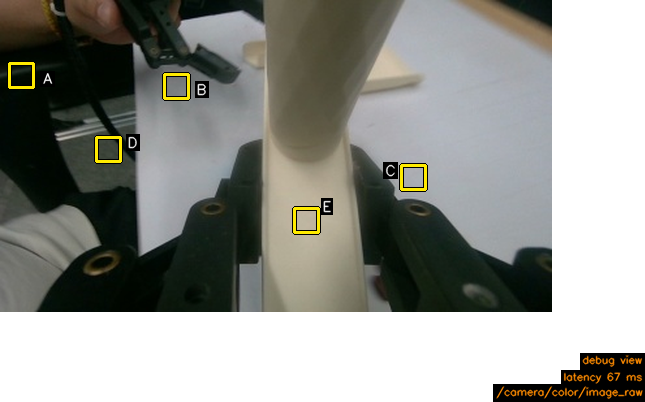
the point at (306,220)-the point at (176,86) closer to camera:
the point at (306,220)
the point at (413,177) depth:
23.1 cm
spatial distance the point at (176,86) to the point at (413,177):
26.1 cm
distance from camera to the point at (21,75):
29.3 cm
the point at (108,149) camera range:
116.7 cm
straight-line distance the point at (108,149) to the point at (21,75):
97.3 cm
